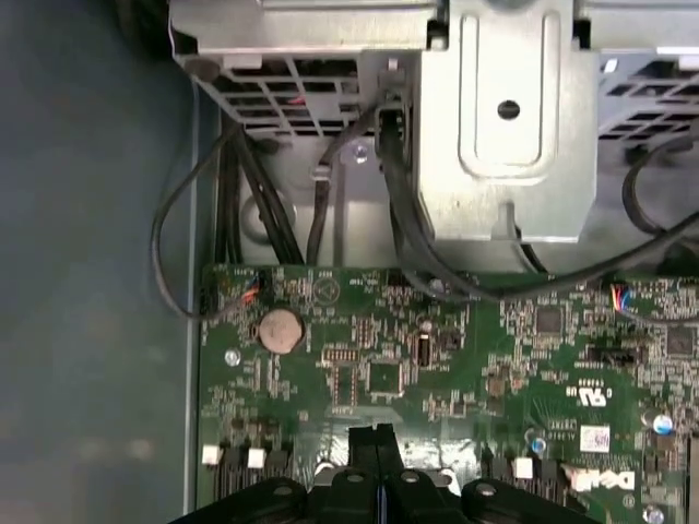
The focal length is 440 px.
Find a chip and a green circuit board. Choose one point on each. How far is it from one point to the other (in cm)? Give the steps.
Chip: pixel (680, 337), depth ≈ 19.2 cm
Green circuit board: pixel (549, 393), depth ≈ 19.7 cm
Gap in the image plane ≈ 6.3 cm
Depth gap = 19.7 − 19.2 = 0.5 cm
Straight-line distance = √(gap in the image plane² + depth gap²) = √(6.3² + 0.5²) = 6.3 cm
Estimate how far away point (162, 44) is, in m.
0.153
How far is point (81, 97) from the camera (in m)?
0.124
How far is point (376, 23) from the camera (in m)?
0.122
